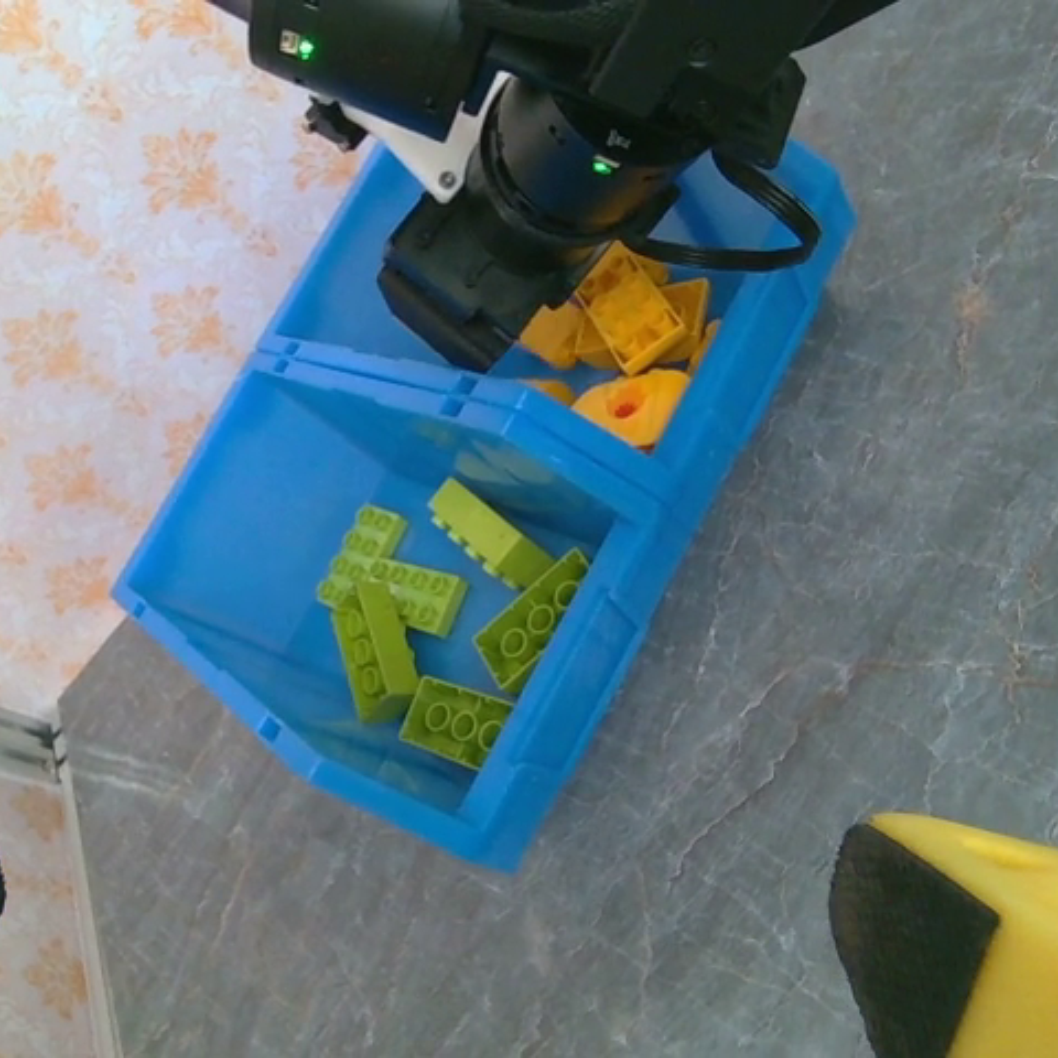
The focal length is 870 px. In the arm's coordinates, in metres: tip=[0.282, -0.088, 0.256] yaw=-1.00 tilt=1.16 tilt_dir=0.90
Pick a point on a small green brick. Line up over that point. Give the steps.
Small green brick: at (468, 519)
Where the gripper would land: (929, 1017)
Gap right in the picture ≈ -0.129 m
Gap up in the picture ≈ 0.216 m
Picture right, in the arm's axes = (cos(yaw), sin(yaw)) = (cos(-1.00), sin(-1.00)) = (0.540, -0.841)
Picture up, in the arm's axes = (-sin(yaw), cos(yaw)) = (0.841, 0.540)
Move = gap right × picture right + gap up × picture up = -0.129 × (0.540, -0.841) + 0.216 × (0.841, 0.540) = (0.112, 0.225) m
New position = tip + move = (0.282, -0.088) + (0.112, 0.225) = (0.394, 0.137) m
Distance to move = √(0.112² + 0.225²) = 0.251 m
Lined up before the move (within 0.02 m)? 0.251 ≥ 0.02, so no
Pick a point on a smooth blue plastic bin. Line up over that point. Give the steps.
Smooth blue plastic bin: at (219, 574)
Where the gripper would land: (929, 1017)
Gap right in the picture ≈ -0.274 m
Gap up in the picture ≈ 0.225 m
Picture right, in the arm's axes = (cos(yaw), sin(yaw)) = (cos(-1.00), sin(-1.00)) = (0.540, -0.841)
Picture up, in the arm's axes = (-sin(yaw), cos(yaw)) = (0.841, 0.540)
Move = gap right × picture right + gap up × picture up = -0.274 × (0.540, -0.841) + 0.225 × (0.841, 0.540) = (0.041, 0.352) m
New position = tip + move = (0.282, -0.088) + (0.041, 0.352) = (0.323, 0.264) m
Distance to move = √(0.041² + 0.352²) = 0.354 m
Lined up before the move (within 0.02 m)? 0.354 ≥ 0.02, so no
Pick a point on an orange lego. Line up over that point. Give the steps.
Orange lego: at (640, 325)
Where the gripper would land: (929, 1017)
Gap right in the picture ≈ -0.024 m
Gap up in the picture ≈ 0.268 m
Picture right, in the arm's axes = (cos(yaw), sin(yaw)) = (cos(-1.00), sin(-1.00)) = (0.540, -0.841)
Picture up, in the arm's axes = (-sin(yaw), cos(yaw)) = (0.841, 0.540)
Move = gap right × picture right + gap up × picture up = -0.024 × (0.540, -0.841) + 0.268 × (0.841, 0.540) = (0.212, 0.165) m
New position = tip + move = (0.282, -0.088) + (0.212, 0.165) = (0.494, 0.077) m
Distance to move = √(0.212² + 0.165²) = 0.269 m
Lined up before the move (within 0.02 m)? 0.269 ≥ 0.02, so no
